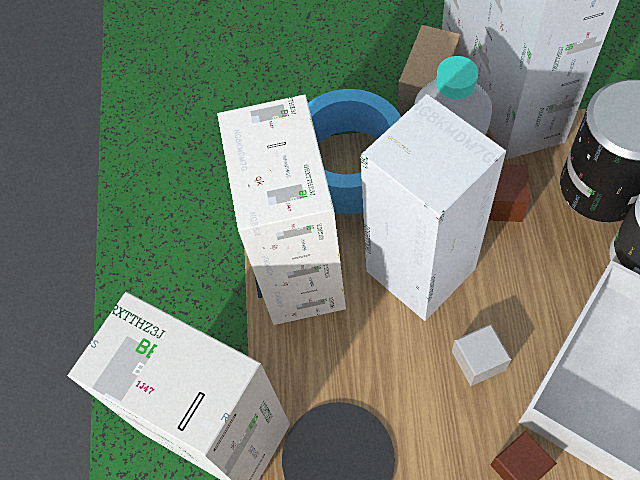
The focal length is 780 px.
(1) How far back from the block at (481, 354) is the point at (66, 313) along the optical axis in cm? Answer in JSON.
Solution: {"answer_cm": 93.7}
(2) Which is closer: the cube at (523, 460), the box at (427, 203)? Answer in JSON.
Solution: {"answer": "box"}
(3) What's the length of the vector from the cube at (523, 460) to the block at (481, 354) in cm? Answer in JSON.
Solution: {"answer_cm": 8.3}
